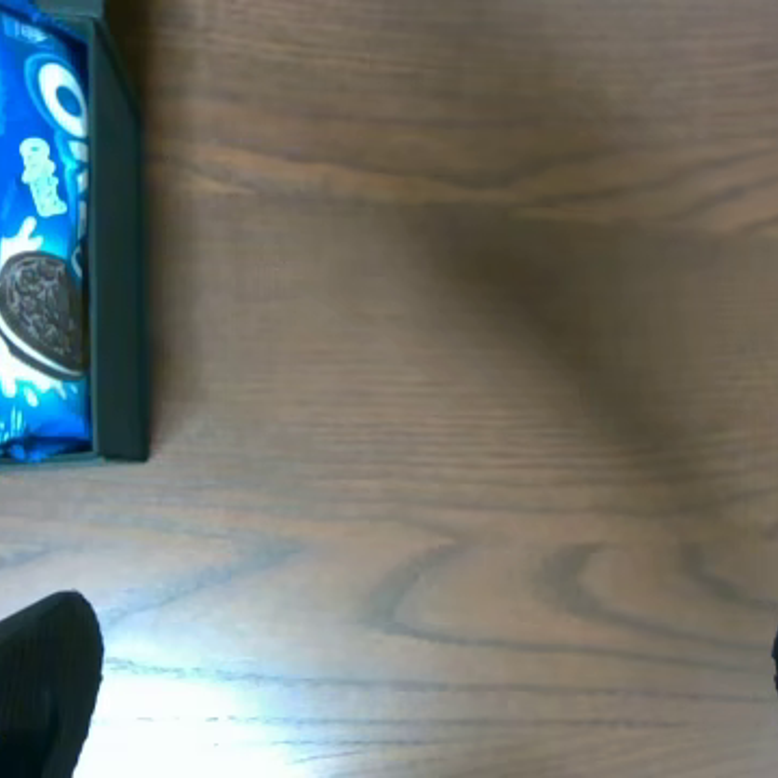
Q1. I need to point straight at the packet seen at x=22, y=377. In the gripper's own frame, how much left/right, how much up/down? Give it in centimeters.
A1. left 14.3, then down 2.6

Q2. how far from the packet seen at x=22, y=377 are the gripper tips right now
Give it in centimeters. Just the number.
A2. 20.7

